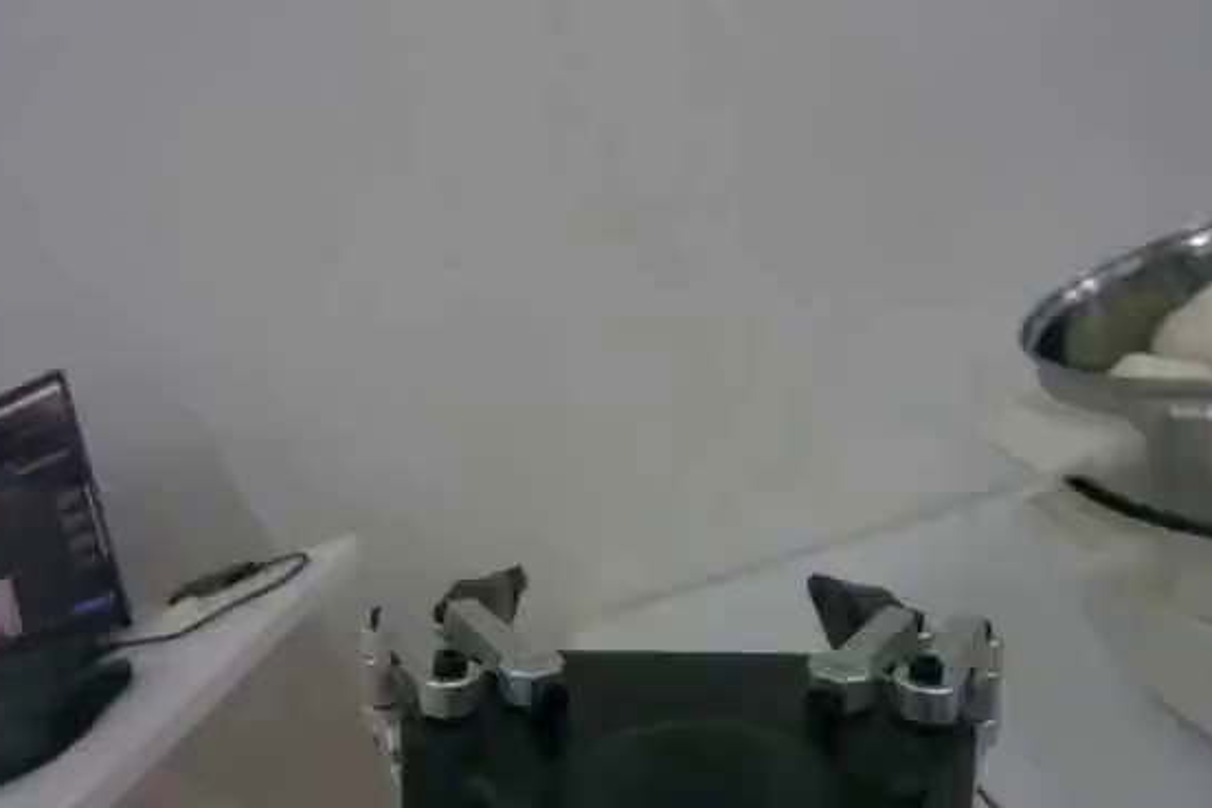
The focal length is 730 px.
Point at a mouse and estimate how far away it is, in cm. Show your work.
Location: (29, 727)
Endpoints: (35, 689), (65, 748)
Size in the image = √((65 − 35)² + (748 − 689)²) = 66 px
Physical size ≈ 4.3 cm
Depth = focal length × physical size ÷ size in the image = 730 × 4.3 ÷ 66 = 47.6 cm
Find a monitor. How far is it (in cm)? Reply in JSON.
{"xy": [29, 587], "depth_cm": 69.5}
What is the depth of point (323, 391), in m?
0.761
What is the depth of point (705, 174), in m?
0.647
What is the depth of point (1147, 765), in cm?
38.7
